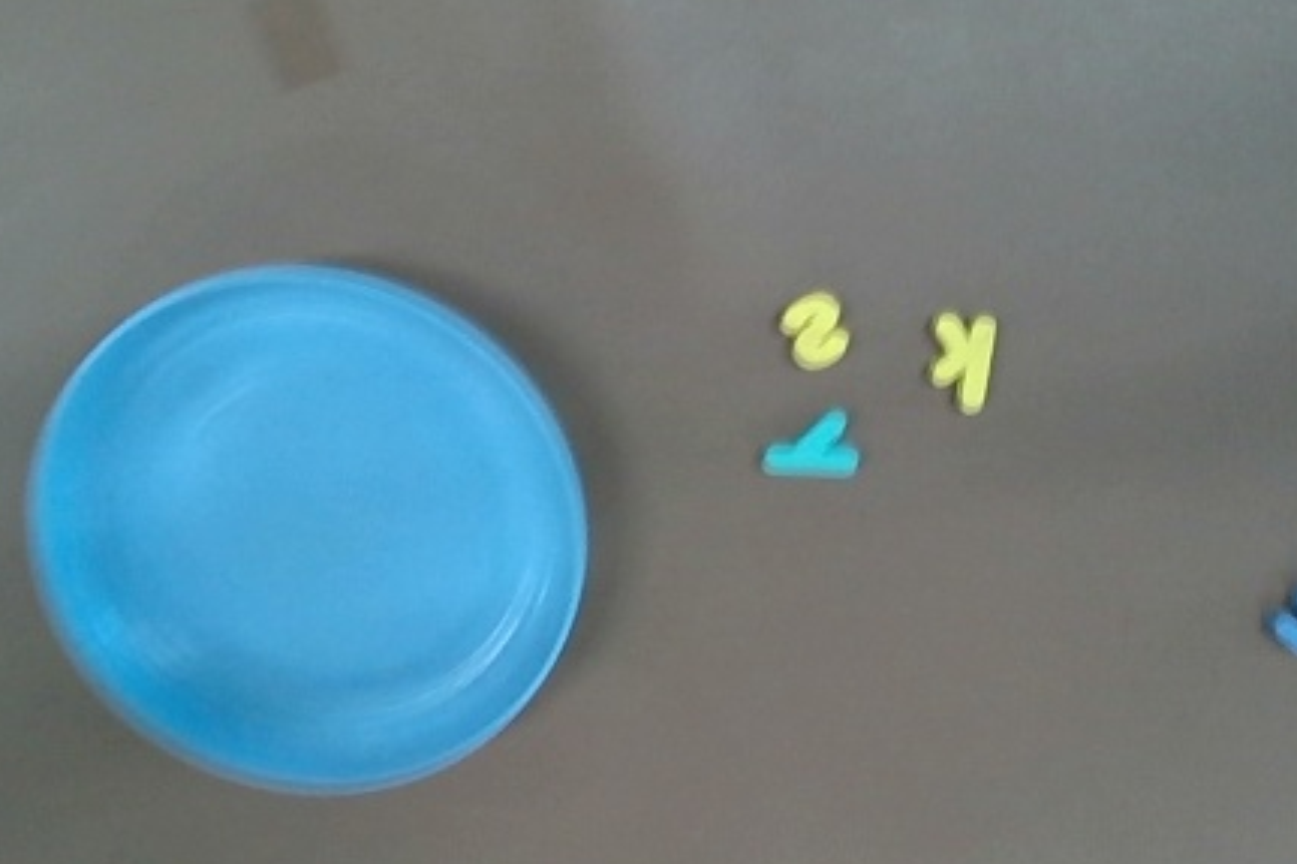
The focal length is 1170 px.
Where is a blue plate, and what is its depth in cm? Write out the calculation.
Location: (308, 504)
Edges: (59, 404), (557, 653)
Span in pixels = √((557 - 59)² + (653 - 404)²) = 557 px
Real span ≈ 19.8 cm
Depth = focal length × real span / span in pixels = 1170 × 19.8 / 557 = 41.6 cm
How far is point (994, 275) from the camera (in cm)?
42.1
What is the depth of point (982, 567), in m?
0.457
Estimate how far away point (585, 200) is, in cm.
40.8
